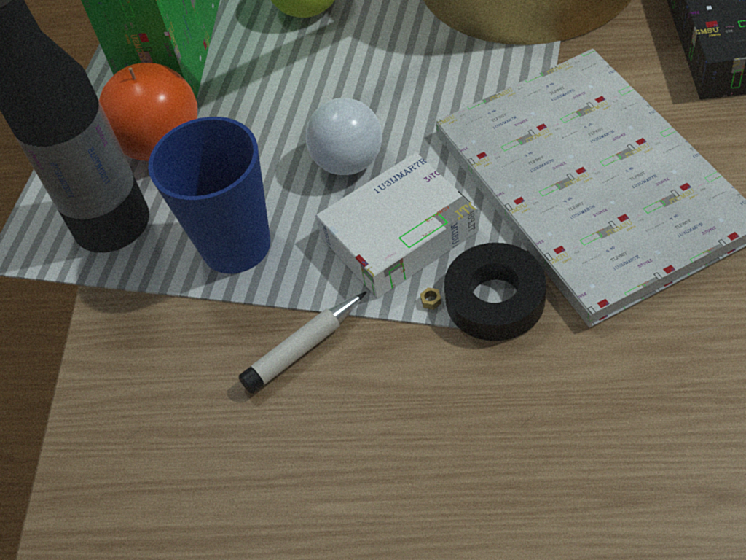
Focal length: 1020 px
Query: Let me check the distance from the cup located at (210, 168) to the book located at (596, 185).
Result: Straight line: 0.272 m.
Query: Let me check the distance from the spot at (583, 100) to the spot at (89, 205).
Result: Straight line: 0.370 m.
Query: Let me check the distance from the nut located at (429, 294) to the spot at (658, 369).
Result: Straight line: 0.158 m.
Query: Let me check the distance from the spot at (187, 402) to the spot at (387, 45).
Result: Straight line: 0.355 m.
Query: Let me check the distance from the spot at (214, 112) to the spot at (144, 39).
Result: Straight line: 0.084 m.
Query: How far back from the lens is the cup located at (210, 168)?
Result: The camera is 0.723 m from the cup located at (210, 168).
